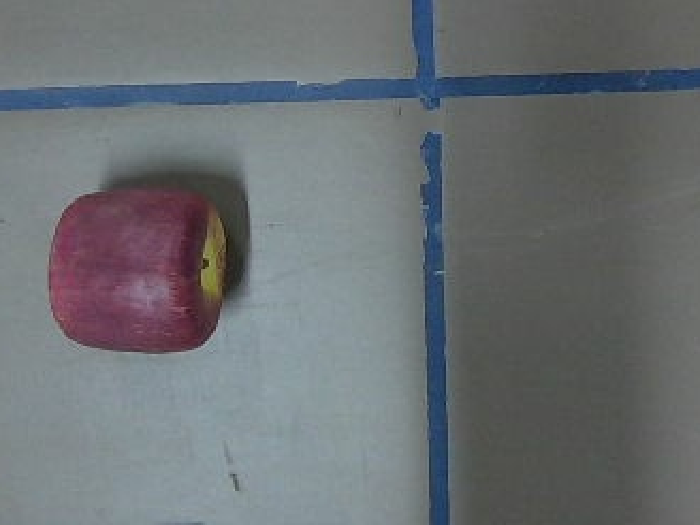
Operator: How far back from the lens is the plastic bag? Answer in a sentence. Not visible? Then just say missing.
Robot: missing
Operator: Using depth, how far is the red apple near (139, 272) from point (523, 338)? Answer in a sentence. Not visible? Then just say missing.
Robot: I get 0.188m.
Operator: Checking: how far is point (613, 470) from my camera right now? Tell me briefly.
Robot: 0.501m, roughly.
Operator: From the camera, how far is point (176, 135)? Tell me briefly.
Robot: 0.480m from the camera.
